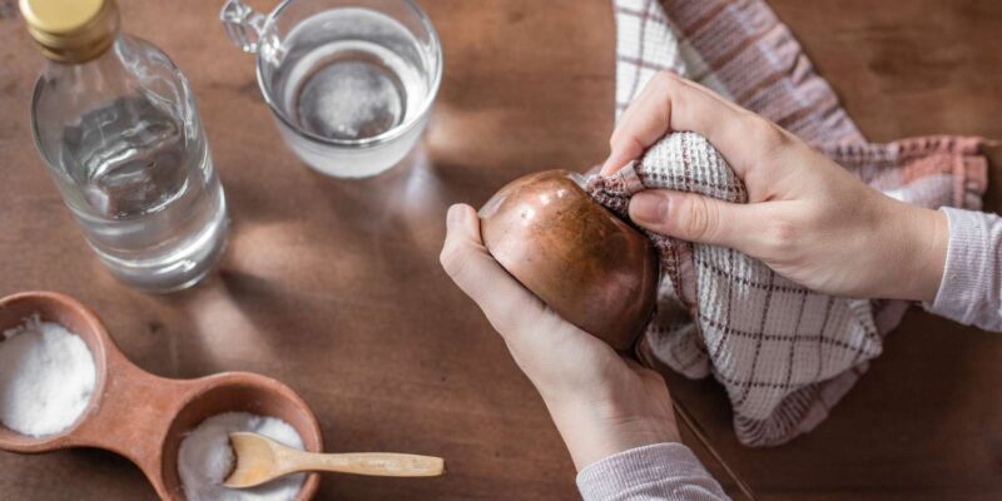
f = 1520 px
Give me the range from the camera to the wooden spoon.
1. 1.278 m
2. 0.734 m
2
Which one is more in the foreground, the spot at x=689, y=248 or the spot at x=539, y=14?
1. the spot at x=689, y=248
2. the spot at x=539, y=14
1
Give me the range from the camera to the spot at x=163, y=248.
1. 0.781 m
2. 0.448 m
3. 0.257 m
1
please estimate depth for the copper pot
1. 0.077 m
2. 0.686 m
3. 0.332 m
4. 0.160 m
2
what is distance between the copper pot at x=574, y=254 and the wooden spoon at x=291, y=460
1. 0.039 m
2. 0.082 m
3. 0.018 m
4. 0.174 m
4
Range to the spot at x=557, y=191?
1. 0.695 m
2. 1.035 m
1
